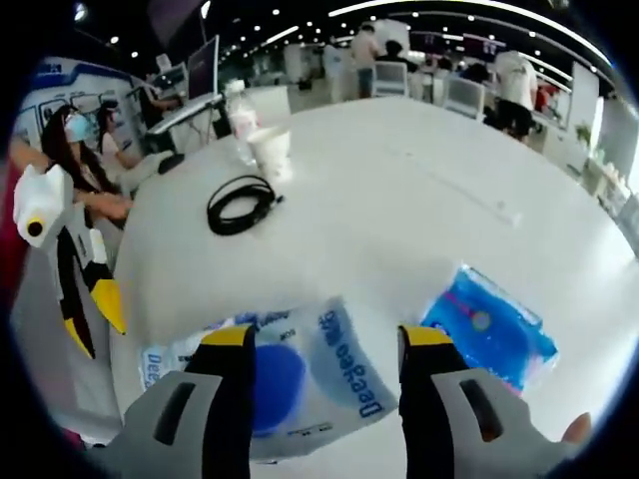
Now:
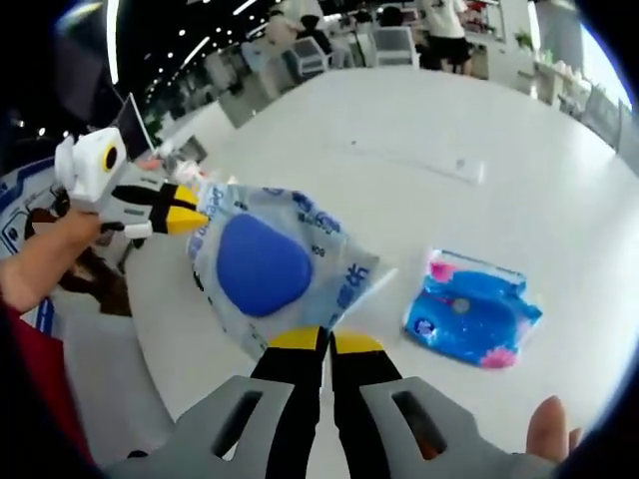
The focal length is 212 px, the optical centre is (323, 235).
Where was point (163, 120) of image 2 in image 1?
[228, 83]
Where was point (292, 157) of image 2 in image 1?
[346, 146]
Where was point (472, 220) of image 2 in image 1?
[502, 252]
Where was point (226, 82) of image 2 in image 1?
[297, 76]
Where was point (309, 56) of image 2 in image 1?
[383, 81]
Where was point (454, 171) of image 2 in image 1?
[495, 208]
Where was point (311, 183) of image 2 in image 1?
[358, 171]
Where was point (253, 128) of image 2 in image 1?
[314, 115]
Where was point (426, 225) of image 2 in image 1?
[460, 240]
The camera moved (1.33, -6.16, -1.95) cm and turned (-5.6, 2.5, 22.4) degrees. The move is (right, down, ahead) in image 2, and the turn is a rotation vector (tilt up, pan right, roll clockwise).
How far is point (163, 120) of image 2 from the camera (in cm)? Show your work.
Same point in image 1: (228, 83)
Lens distortion: too large to triangulate
Depth ~ 210.1 cm
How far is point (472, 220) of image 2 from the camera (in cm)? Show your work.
Same point in image 1: (502, 252)
Lens distortion: too large to triangulate
Depth ~ 21.8 cm
